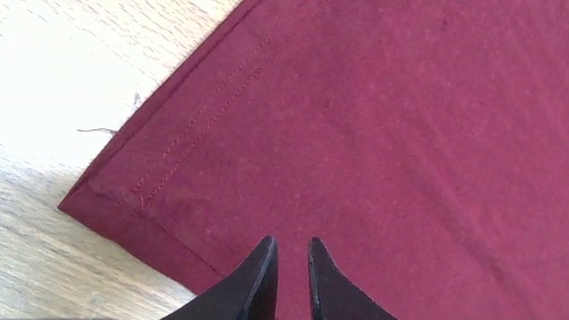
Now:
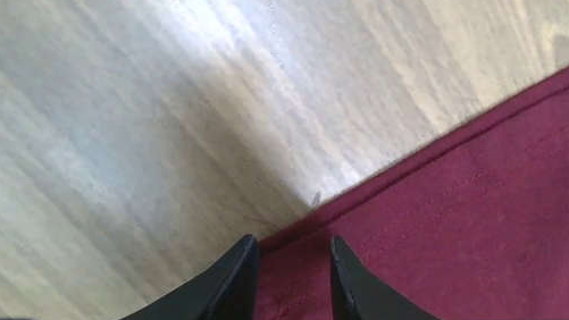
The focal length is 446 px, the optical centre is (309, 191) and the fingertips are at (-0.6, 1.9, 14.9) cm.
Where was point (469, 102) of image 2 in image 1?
out of view
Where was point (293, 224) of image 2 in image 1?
[125, 124]
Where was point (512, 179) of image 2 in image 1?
[291, 41]
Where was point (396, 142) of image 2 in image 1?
[186, 34]
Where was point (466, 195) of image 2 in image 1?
[259, 63]
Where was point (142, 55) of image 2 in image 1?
out of view
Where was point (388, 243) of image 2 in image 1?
[212, 118]
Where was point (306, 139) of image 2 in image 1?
[106, 48]
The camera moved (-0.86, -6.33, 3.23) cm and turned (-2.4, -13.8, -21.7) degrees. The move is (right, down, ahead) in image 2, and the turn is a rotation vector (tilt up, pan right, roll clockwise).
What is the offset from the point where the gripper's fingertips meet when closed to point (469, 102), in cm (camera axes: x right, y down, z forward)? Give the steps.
Same point in image 1: out of view, so can't triangulate
Estimated depth ≈ 15.9 cm
Right of the camera = (x - centre x) · depth / focal length = (469 - 309) · 15.9 / 446 = 5.7 cm
Down from the camera = (y - centre y) · depth / focal length = (102 - 191) · 15.9 / 446 = -3.2 cm
From the fingertips = (right, down, depth) - fingertips = (5.7, -3.2, 15.9) - (-0.6, 1.9, 14.9) = (6.3, -5.1, 1.0) cm
Between the fingers? no
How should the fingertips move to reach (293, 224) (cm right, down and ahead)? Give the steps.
Same point in image 1: (125, 124)
Lens distortion: small
With the camera's turn undone = (125, 124) rotated by (2.4, 13.8, 21.7) degrees = (276, 69)
Shift in y = 69 - 224 = -155 px
Pixels from centre = 69 - 191 = -122 px
Depth = (focal length · move down - pixels from centre · move ahead) / shift = (446 · (-6.33) - (-122) · 3.23) / (-155) = (-2823.18 - (-394.06)) / (-155) = -2429.12 / (-155) = 15.7 cm
Right of the camera = (x - centre x) · depth / focal length = (293 - 309) · 15.7 / 446 = -0.6 cm
Down from the camera = (y - centre y) · depth / focal length = (224 - 191) · 15.7 / 446 = 1.2 cm
From the fingertips = (right, down, depth) - fingertips = (-0.6, 1.2, 15.7) - (-0.6, 1.9, 14.9) = (0.0, -0.7, 0.8) cm
Between the fingers? maybe
